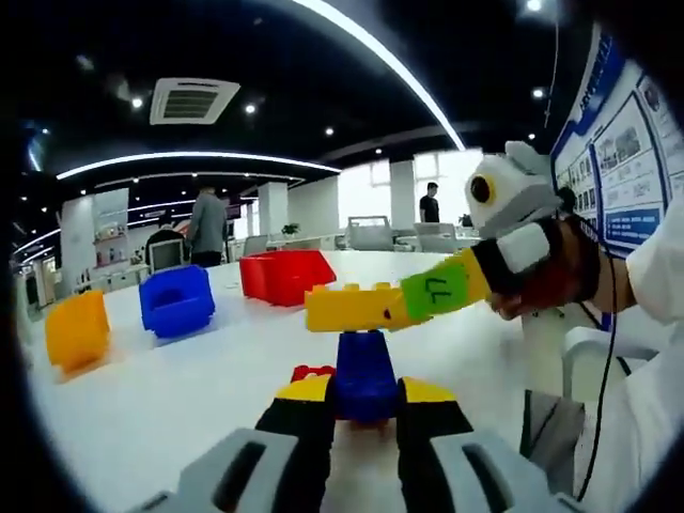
Compare the depth of pixel x=504, y=385 and pixel x=326, y=126; which is closer to the camera?
[A] pixel x=326, y=126 [B] pixel x=504, y=385
=> [B] pixel x=504, y=385
How far does the camera sit from pixel x=358, y=374?
[A] 16.2 cm [B] 11.1 cm [C] 23.5 cm
=> [B] 11.1 cm
From where this photo was taken, how far away is pixel x=324, y=119?
[A] 306.8 cm [B] 202.6 cm
=> [A] 306.8 cm
